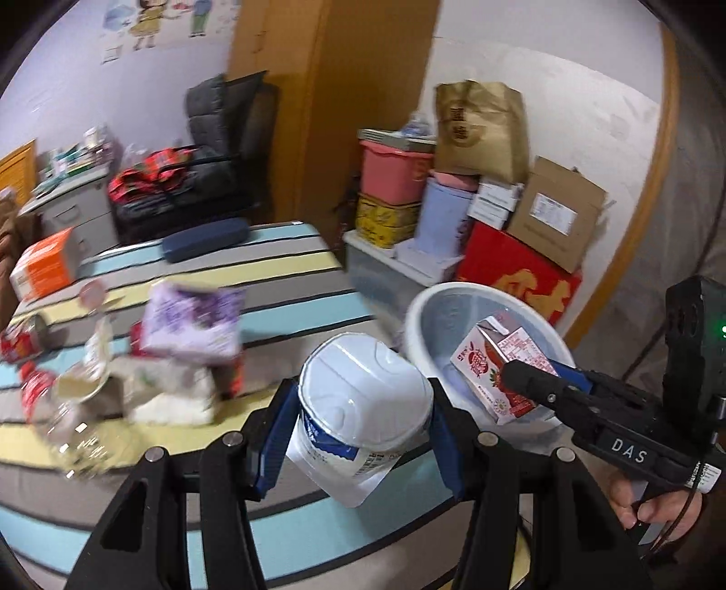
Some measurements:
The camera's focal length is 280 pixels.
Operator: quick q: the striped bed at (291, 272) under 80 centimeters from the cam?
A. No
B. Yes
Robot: B.
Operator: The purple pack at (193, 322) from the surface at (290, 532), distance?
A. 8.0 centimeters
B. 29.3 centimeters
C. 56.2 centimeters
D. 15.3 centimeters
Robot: D.
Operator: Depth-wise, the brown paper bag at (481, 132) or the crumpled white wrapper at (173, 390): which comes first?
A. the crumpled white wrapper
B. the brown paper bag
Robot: A.
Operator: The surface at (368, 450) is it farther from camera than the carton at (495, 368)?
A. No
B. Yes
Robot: A.
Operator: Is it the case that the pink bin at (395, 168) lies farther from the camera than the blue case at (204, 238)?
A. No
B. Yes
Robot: B.
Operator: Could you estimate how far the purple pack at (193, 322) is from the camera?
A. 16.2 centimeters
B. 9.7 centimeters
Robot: A.
